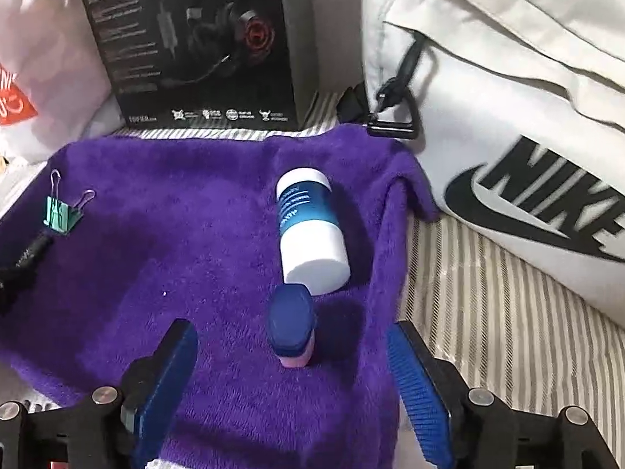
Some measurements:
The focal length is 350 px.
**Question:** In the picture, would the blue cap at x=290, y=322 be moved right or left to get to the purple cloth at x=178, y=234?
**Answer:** Left.

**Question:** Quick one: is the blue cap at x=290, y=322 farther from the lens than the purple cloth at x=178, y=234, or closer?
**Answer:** Closer.

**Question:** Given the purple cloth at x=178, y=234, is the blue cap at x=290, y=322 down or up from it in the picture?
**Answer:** Down.

